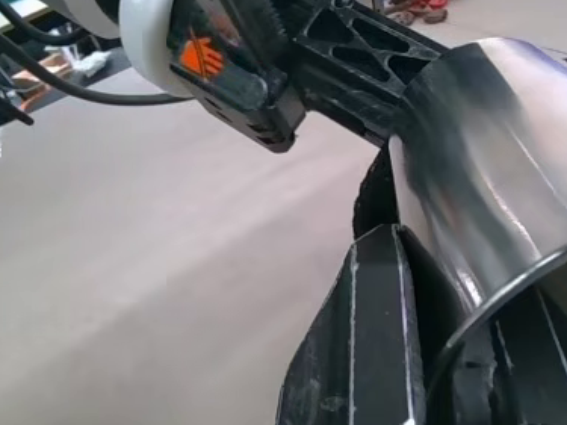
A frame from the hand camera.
Is the gap between the camera and the spot at 316,9 smaller than 0.082 meters? (yes/no)
No
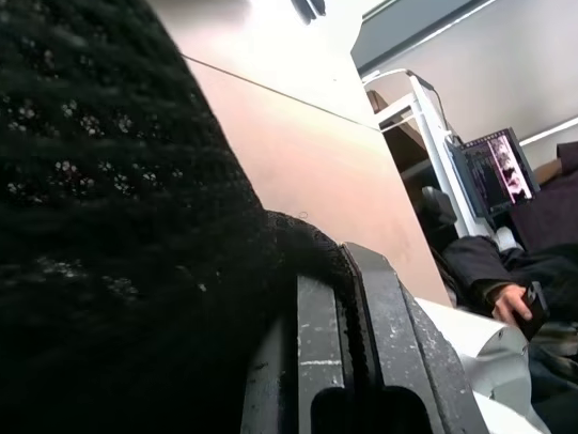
Is the gap between the camera and the spot at 432,339 smaller than 0.1 meters? (yes/no)
Yes
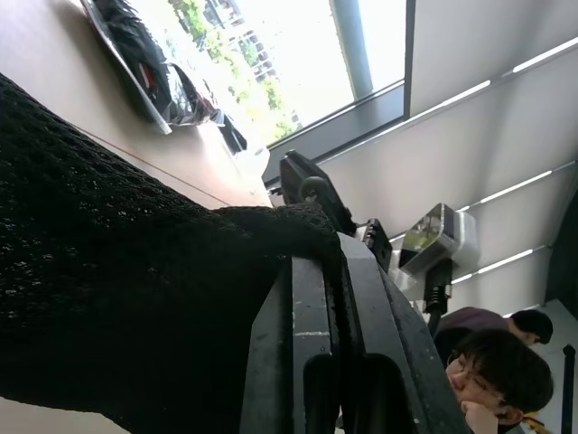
Is the gap between the camera and the spot at 71,28 smaller than 0.19 meters? (yes/no)
No
